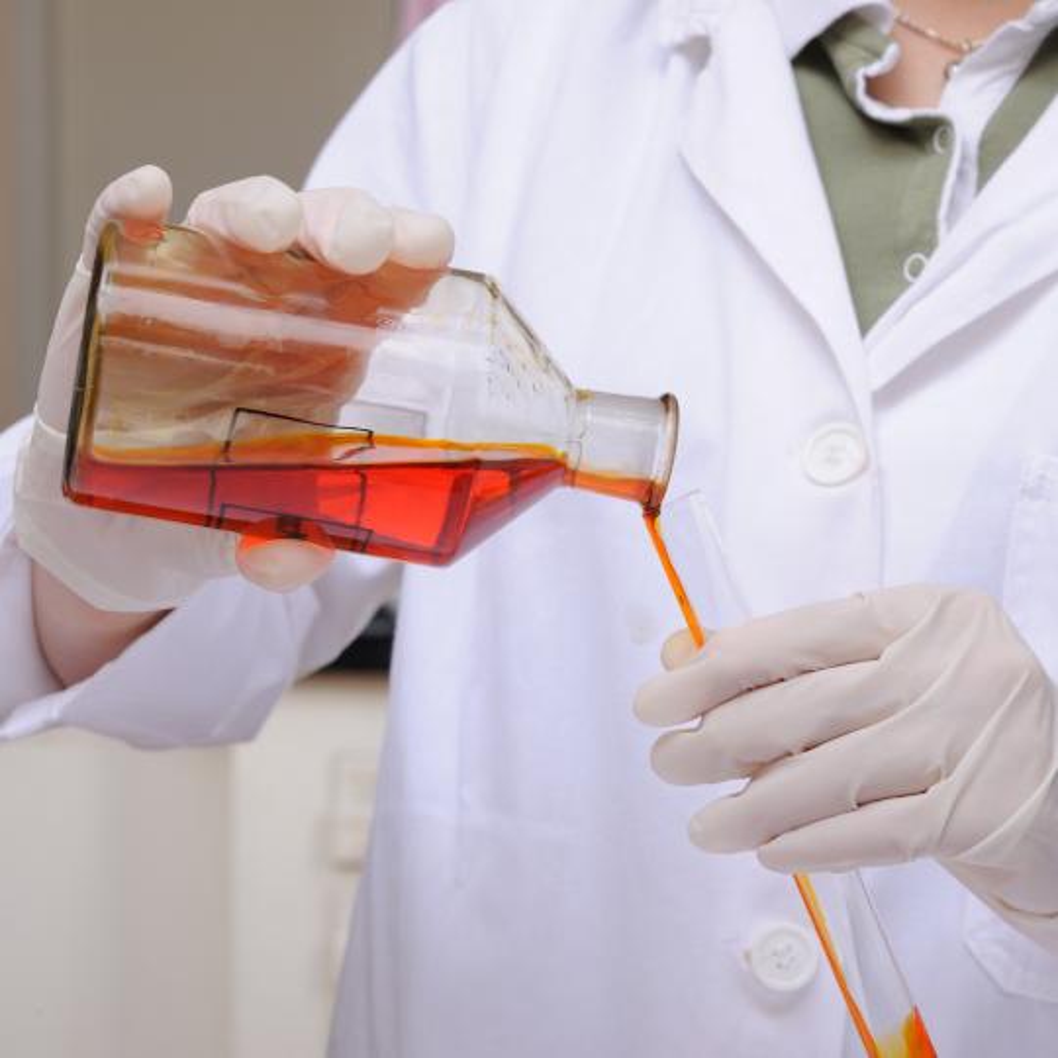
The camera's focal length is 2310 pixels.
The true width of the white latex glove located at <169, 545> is 9.3 centimeters.
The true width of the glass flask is 6.3 centimeters.
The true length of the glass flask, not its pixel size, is 14.0 centimeters.
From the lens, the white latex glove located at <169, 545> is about 61.0 centimeters away.
